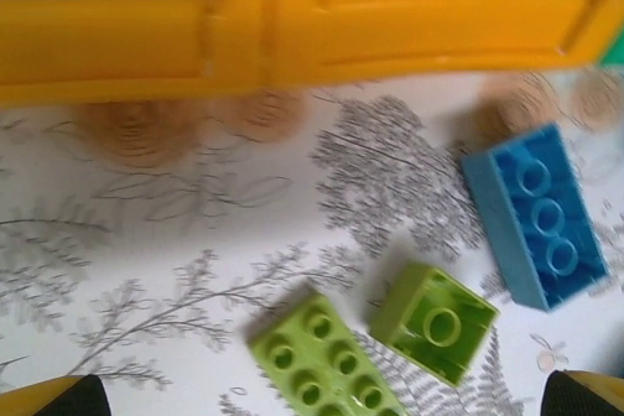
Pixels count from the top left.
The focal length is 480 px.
Moving the blue brick @ [521, 181] the greatest distance sideways to touch a side border, which border, right or left, would it touch?
(A) left
(B) right
A

If motion from the lime green lego @ [308, 354]'s position to the blue brick @ [521, 181]'s position continued one more equal step, would it end up to the right or left of the blue brick @ [521, 181]?
(A) left
(B) right
B

